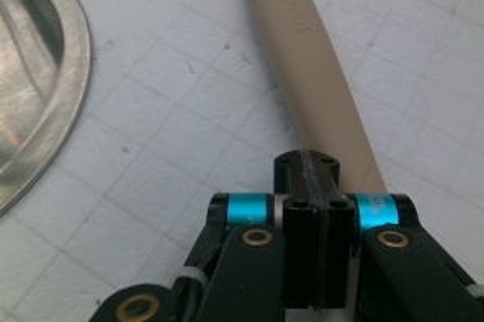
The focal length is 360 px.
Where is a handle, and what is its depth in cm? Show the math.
Pixel: (313, 67)
Endpoints: (283, 94), (341, 69)
Size in pixels = √((341 - 283)² + (94 - 69)²) = 63 px
Physical size ≈ 1.9 cm
Depth = focal length × physical size / size in pixels = 360 × 1.9 / 63 = 10.9 cm
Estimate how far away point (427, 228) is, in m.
0.112
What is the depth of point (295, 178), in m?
0.083
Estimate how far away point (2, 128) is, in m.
0.116
